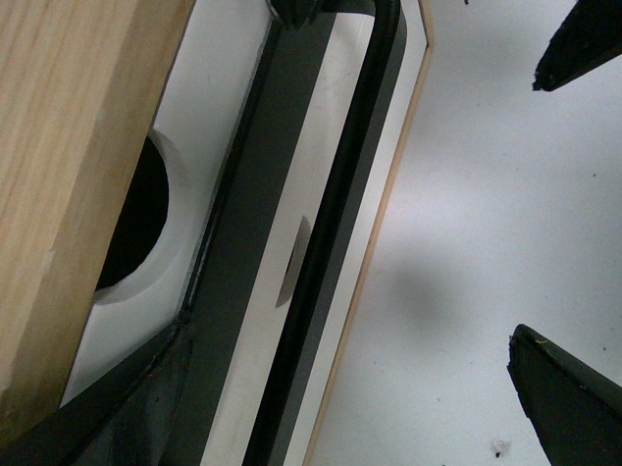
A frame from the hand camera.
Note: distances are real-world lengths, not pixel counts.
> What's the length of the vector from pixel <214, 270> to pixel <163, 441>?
Close to 4 centimetres.
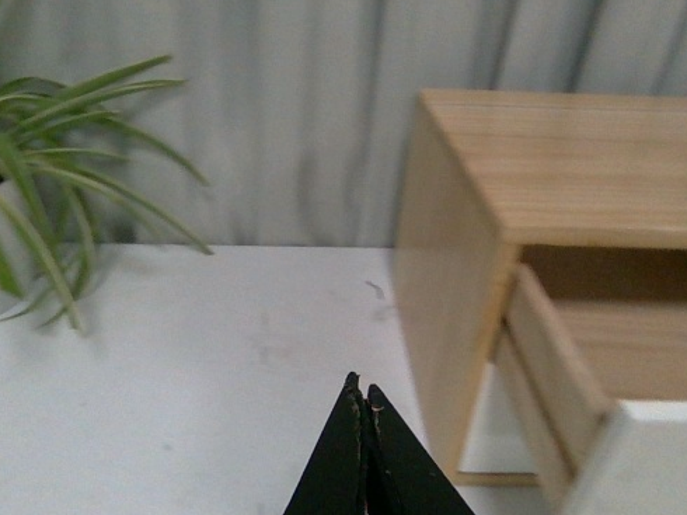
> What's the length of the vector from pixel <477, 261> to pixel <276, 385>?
Close to 22 centimetres.
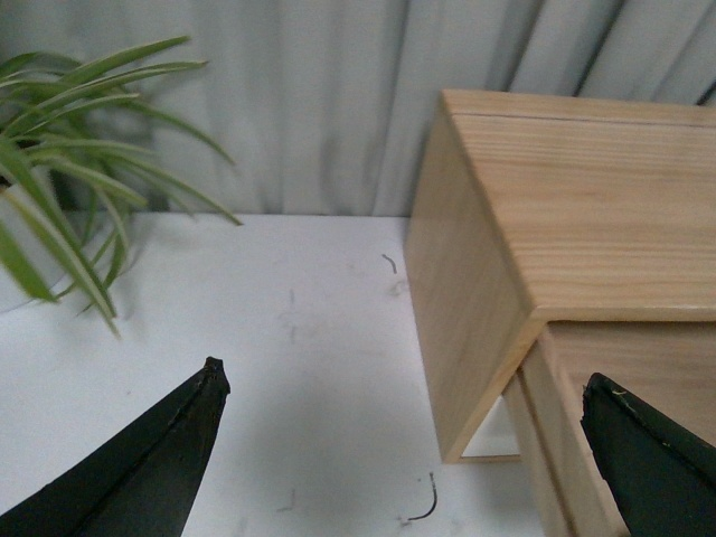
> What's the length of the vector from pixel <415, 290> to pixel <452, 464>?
Close to 19 centimetres.
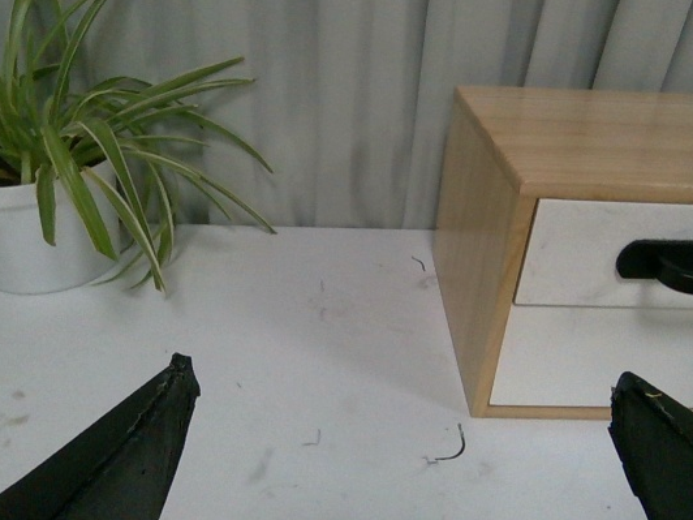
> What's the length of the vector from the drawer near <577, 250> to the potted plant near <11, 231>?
Close to 50 centimetres.
